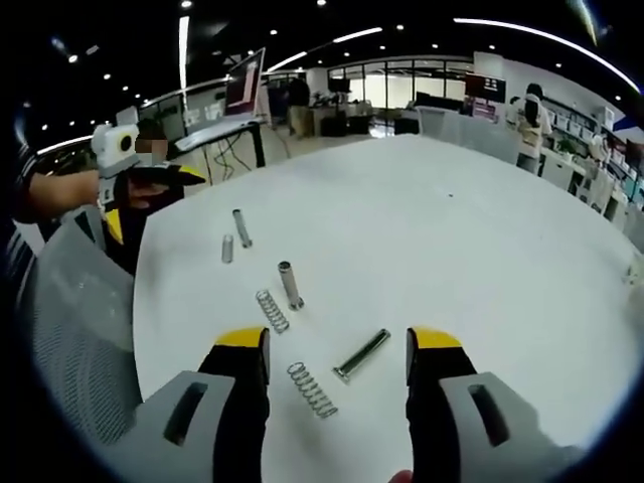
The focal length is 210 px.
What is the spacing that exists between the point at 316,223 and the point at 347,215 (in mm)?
53

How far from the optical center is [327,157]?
0.641 metres

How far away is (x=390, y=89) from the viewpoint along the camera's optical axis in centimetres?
428.2

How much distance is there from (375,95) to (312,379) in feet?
19.646

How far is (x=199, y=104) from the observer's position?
3.758 meters

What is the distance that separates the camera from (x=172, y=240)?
32.7cm

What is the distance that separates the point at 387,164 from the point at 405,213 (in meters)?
0.280

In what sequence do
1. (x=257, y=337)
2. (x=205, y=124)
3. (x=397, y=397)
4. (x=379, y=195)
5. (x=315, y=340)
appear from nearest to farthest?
(x=257, y=337)
(x=397, y=397)
(x=315, y=340)
(x=379, y=195)
(x=205, y=124)

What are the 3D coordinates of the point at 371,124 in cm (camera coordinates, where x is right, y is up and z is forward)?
(103.5, 288.0, 472.7)

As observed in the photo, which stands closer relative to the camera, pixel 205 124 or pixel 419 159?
pixel 419 159

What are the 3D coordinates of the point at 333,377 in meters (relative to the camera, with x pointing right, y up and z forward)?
(0.002, -0.113, 0.147)

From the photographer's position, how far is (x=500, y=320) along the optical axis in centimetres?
16.1

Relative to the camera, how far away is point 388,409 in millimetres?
119

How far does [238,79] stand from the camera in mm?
562

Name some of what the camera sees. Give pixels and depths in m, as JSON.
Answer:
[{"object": "smooth steel pin", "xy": [362, 355], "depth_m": 0.156}]

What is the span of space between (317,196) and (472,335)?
35.0cm

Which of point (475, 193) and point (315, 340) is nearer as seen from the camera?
point (315, 340)

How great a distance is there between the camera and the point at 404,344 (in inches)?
6.49
